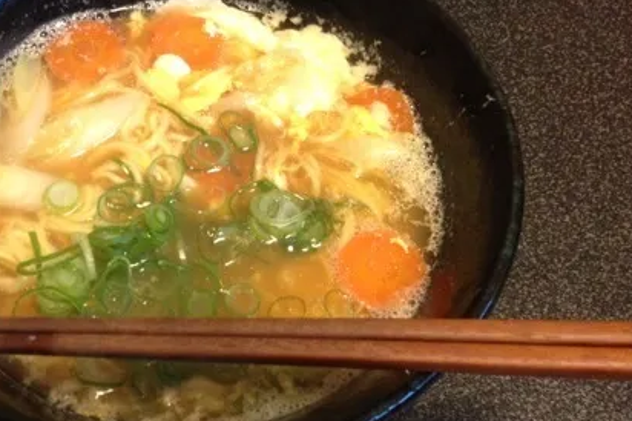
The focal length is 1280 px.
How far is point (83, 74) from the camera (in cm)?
42.3
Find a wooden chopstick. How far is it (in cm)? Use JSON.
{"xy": [264, 341], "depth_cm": 30.5}
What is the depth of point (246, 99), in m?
0.410
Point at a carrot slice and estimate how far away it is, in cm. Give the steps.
Pixel: (379, 268)
Edge pixels: (336, 263), (427, 271)
Size in pixels = √((427 - 336)² + (271 - 263)²) = 91 px
Actual size ≈ 2.6 cm
Distance from the camera = focal length · actual size / size in pixels = 1280 · 2.6 / 91 = 36.6 cm
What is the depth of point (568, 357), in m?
0.295
